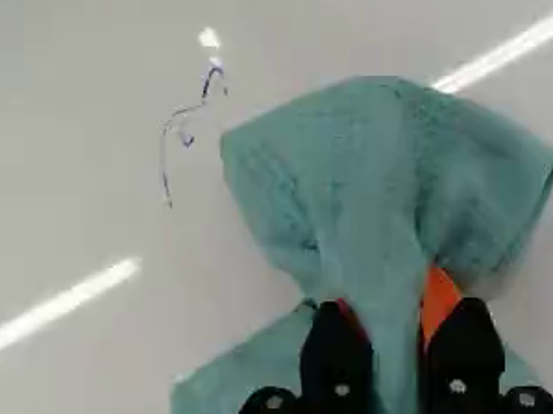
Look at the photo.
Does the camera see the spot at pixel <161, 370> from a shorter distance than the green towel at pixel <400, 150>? No
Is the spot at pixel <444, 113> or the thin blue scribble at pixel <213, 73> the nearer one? Closer: the spot at pixel <444, 113>
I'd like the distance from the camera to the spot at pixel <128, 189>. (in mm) Its depth is about 273 millimeters.
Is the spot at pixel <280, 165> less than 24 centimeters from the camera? Yes
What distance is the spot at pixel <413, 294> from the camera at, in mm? It's about 120 millimeters away.
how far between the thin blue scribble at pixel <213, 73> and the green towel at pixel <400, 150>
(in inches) Close to 6.5 inches.
